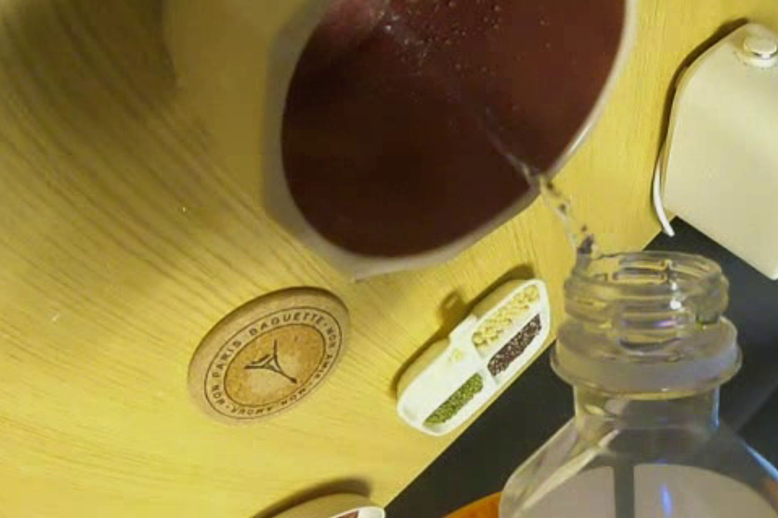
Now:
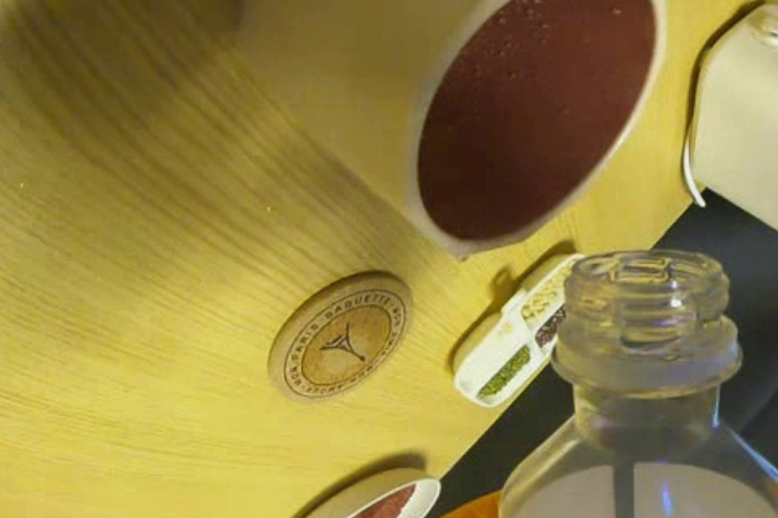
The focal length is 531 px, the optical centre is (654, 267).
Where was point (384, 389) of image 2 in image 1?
[320, 413]
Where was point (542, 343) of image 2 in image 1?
[496, 371]
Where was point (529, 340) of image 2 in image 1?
[480, 368]
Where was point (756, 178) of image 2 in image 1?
[729, 207]
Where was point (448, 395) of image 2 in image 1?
[391, 422]
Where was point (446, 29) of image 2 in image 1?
out of view
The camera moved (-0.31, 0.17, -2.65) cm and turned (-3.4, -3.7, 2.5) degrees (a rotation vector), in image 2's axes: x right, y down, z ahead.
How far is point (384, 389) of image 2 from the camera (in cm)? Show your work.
In image 1: (320, 413)
Lens distortion: too large to triangulate
Estimated depth ≈ 30.9 cm
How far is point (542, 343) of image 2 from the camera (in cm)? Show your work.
In image 1: (496, 371)
Lens distortion: too large to triangulate
Estimated depth ≈ 43.0 cm
